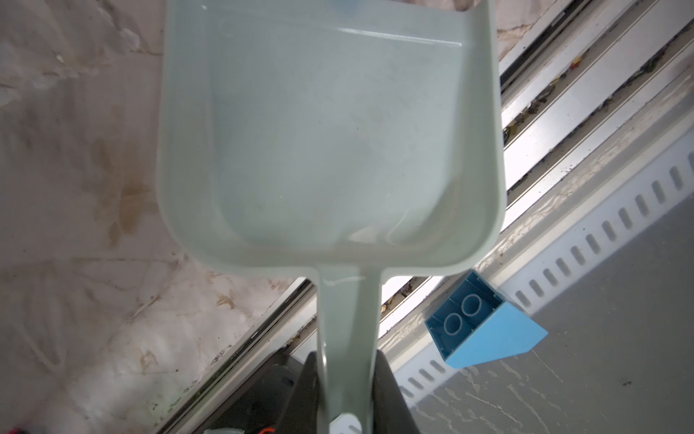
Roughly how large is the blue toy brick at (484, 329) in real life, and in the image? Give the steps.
Actual span ≈ 4.8 cm
Endpoints: (452, 367), (509, 301)
Apparent span = √((509 − 452)² + (367 − 301)²) = 87 px
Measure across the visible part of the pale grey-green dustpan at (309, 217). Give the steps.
Actual span ≈ 11.5 cm
Endpoints: (163, 217), (503, 217)
Apparent span = 503 − 163 = 340 px
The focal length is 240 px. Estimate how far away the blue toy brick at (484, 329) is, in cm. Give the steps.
Depth = focal length × actual span / apparent span = 240 × 4.8 / 87 = 13.2 cm
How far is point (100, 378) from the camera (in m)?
0.180
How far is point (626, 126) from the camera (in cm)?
13.9
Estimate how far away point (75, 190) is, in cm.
13.6
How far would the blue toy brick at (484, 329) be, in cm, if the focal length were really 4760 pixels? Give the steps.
Depth = focal length × actual span / apparent span = 4760 × 4.8 / 87 = 262.6 cm
